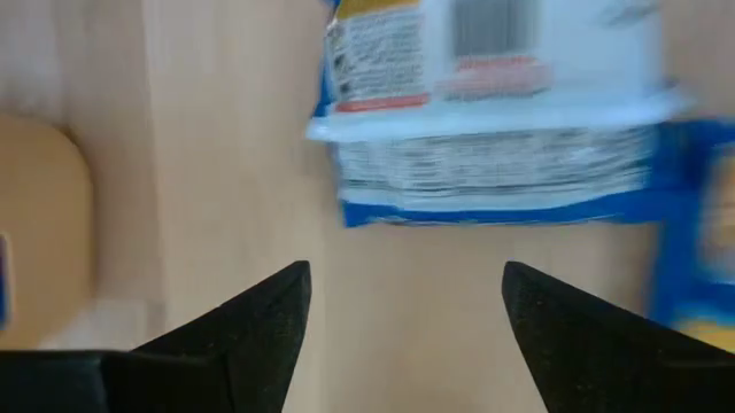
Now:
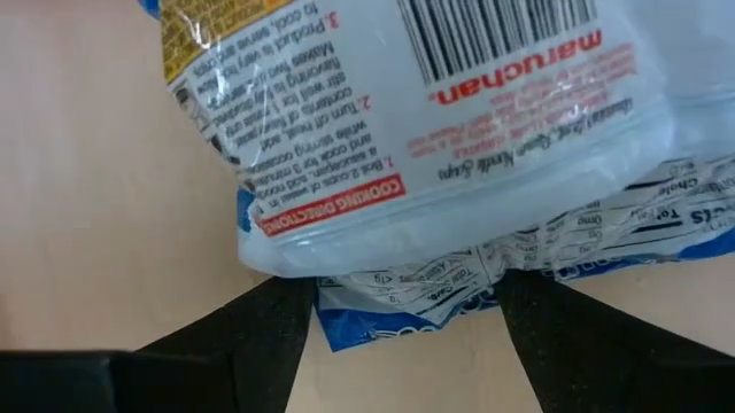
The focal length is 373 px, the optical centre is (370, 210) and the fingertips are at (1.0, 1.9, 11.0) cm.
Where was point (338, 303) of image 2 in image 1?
[354, 199]
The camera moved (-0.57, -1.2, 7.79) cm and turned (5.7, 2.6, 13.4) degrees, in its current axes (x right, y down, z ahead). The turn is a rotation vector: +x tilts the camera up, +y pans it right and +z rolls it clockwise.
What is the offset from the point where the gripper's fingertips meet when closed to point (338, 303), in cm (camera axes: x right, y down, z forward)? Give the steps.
Same point in image 1: (354, 199)
Lens distortion: small
Corrected for the turn = (354, 199) rotated by (-5.7, -2.6, -13.4) degrees = (339, 242)
Parallax in y = 242 - 303 = -61 px
Pixels from centre = 242 - 210 = 32 px
Depth = (focal length × move down - pixels from centre × move ahead) / parallax = (373 × (-1.2) - 32 × 7.79) / (-61) = (-447.6 - 249.28) / (-61) = -696.88 / (-61) = 11.4 cm
Right of the camera = (x - centre x) × depth / focal length = (338 - 370) × 11.4 / 373 = -1.0 cm
Down from the camera = (y - centre y) × depth / focal length = (303 - 210) × 11.4 / 373 = 2.8 cm
Offset = (right, down, depth) - fingertips = (-1.0, 2.8, 11.4) - (1.0, 1.9, 11.0) = (-2.0, 0.9, 0.4) cm
Would closing now pinch that exact spot? maybe
